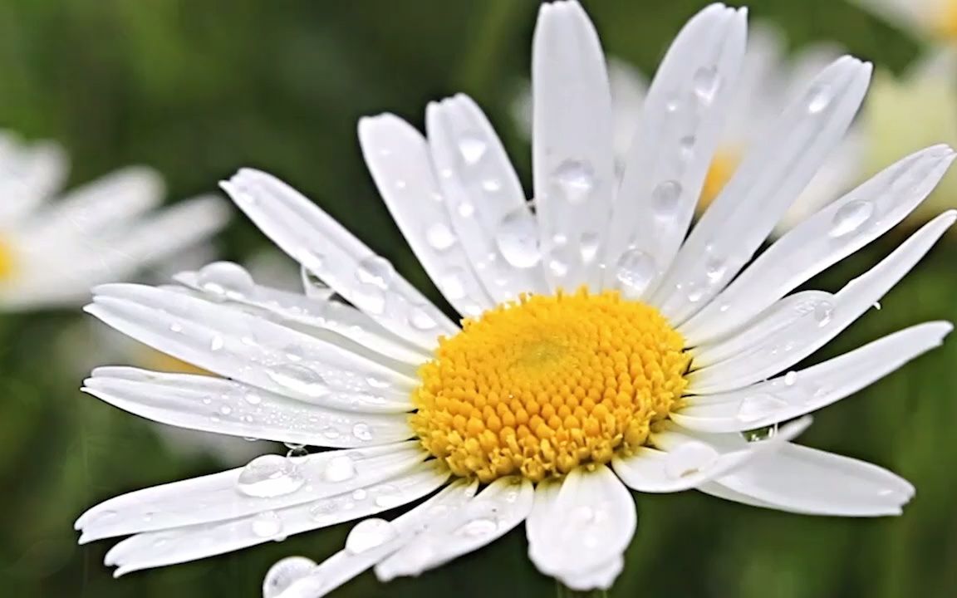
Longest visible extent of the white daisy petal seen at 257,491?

1.9 centimetres

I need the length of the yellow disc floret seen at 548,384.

1.6 centimetres

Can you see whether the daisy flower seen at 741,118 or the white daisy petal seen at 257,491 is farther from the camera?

The daisy flower

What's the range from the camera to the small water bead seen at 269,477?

11.7 centimetres

